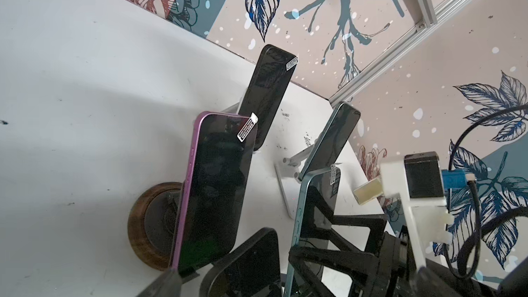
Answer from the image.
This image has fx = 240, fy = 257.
In the direction the gripper is pointing, how far off is the teal phone located at column 319, row 189?
Answer:
0.127 meters along the approach axis.
left or right of the gripper, the black phone located at column 277, row 62?
Answer:
From what I can see, left.
From the hand camera, give the black phone located at column 277, row 62's vertical offset from the gripper centerline.
Answer:
I'd say 0.038 meters up.
